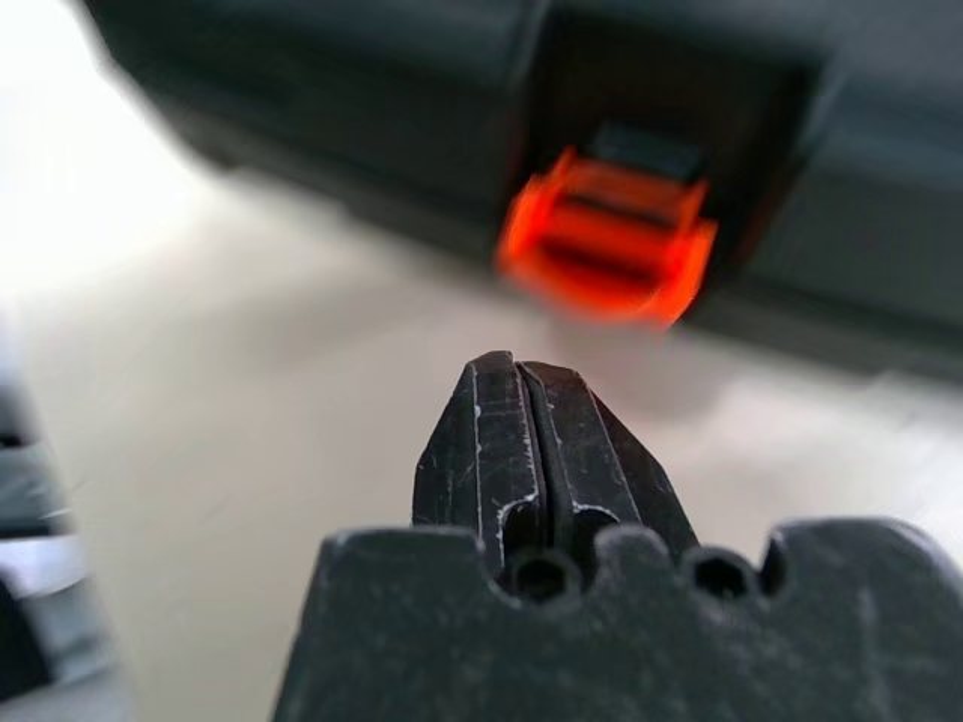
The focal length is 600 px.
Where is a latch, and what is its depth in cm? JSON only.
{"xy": [608, 236], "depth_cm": 8.6}
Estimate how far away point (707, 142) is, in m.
0.08
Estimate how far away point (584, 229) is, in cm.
8.7
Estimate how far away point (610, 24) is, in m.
0.08
